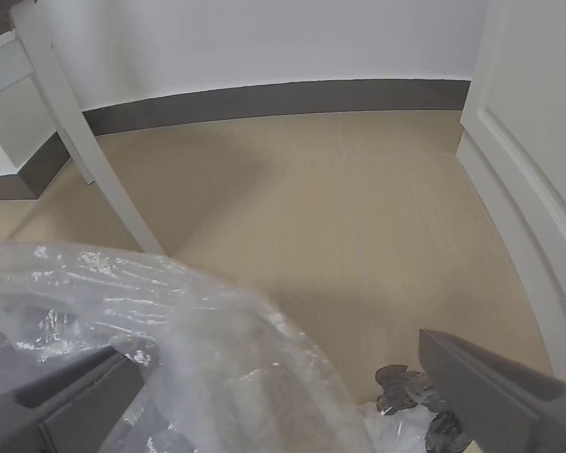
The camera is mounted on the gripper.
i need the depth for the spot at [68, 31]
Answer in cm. 53.8 centimetres.
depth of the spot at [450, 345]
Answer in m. 0.080 metres.
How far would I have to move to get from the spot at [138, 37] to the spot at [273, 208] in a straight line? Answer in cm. 55.9 centimetres.
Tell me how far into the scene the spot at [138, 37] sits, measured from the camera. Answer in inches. 22.6 inches.
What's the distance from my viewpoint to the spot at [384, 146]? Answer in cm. 62.1 centimetres.
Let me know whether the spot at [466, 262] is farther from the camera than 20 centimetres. Yes.
